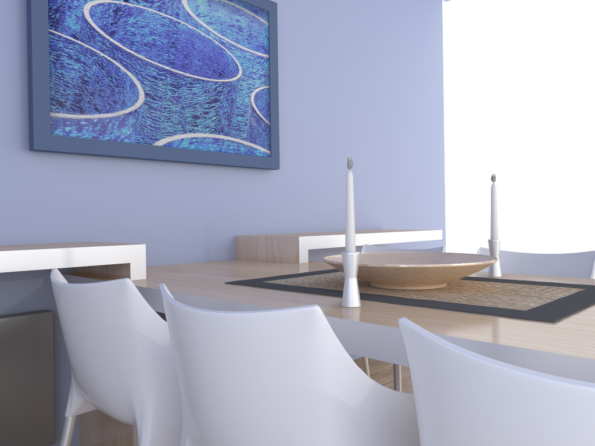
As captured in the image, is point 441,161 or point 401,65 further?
point 441,161

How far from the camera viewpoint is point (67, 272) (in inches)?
81.1

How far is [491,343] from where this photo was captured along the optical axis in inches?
32.0

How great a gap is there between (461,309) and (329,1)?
8.68ft

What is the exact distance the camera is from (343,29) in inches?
130

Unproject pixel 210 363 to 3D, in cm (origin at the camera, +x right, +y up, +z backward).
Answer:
(-14, -23, -85)

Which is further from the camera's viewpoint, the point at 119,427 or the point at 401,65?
the point at 401,65

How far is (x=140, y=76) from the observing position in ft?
7.27

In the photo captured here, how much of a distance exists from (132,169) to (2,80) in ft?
1.93

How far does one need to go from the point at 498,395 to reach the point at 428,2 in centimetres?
411

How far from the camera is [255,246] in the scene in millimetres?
2557

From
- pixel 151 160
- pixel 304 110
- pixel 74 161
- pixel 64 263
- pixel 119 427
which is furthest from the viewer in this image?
pixel 304 110

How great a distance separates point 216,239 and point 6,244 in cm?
95

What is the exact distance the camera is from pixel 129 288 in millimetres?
1155

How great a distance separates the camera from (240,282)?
1627mm

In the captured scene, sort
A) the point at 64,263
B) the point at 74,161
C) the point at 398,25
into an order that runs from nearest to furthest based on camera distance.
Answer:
1. the point at 64,263
2. the point at 74,161
3. the point at 398,25

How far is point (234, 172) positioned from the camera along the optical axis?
2.67 meters

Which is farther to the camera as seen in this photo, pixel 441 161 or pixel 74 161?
pixel 441 161

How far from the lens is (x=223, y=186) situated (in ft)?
8.58

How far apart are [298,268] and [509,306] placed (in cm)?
110

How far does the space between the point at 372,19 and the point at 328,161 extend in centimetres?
112

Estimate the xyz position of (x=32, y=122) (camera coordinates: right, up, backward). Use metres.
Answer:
(-0.98, 0.37, -1.91)

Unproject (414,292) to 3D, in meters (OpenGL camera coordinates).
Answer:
(0.31, -0.18, -1.35)
